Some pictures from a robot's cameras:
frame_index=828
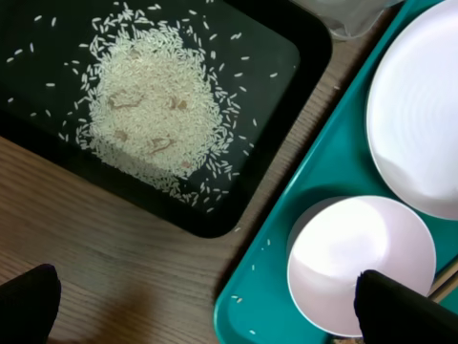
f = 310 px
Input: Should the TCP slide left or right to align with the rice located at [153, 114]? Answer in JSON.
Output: {"estimate": "left"}
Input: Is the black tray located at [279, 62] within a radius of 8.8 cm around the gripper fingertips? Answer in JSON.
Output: {"estimate": false}
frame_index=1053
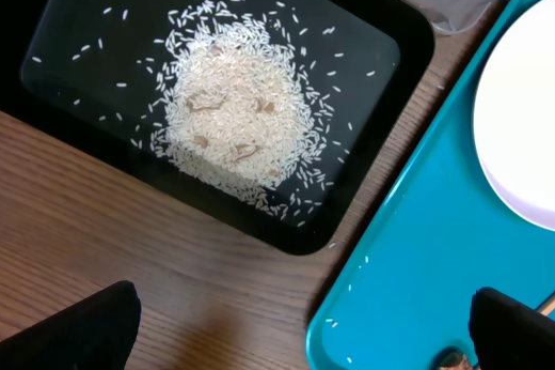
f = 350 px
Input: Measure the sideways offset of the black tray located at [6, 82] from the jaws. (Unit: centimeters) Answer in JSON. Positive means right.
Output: {"right_cm": -21.8}
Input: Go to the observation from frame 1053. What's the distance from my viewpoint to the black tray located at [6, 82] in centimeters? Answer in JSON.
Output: {"estimate_cm": 25.0}
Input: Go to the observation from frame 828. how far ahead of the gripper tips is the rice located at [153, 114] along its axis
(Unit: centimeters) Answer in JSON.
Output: {"estimate_cm": 18.1}
